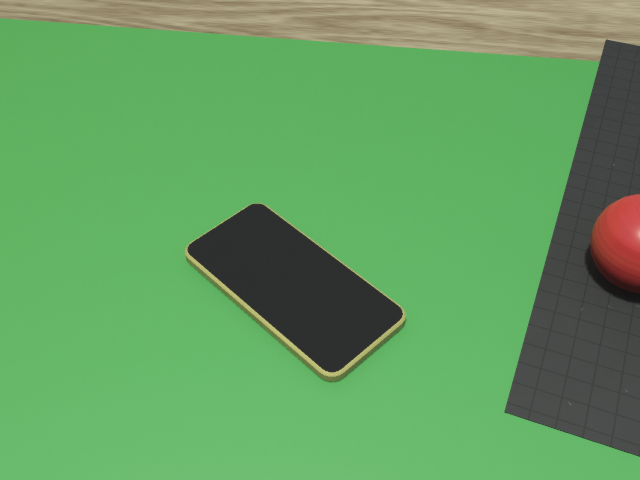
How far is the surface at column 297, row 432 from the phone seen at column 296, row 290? A string stretched from the surface at column 297, row 432 to the phone seen at column 296, row 290 would measure 9.8 cm.
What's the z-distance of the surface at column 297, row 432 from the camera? By my estimate, the surface at column 297, row 432 is 44.3 cm from the camera.
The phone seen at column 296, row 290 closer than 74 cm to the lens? yes
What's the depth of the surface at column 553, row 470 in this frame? The surface at column 553, row 470 is at a depth of 42.5 cm.
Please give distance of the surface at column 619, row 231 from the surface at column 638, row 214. Taking depth into account, the surface at column 619, row 231 and the surface at column 638, row 214 are 1.5 cm apart.
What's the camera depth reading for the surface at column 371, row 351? The surface at column 371, row 351 has a depth from the camera of 47.5 cm.
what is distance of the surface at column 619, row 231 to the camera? The estimated depth of the surface at column 619, row 231 from the camera is 47.9 cm.
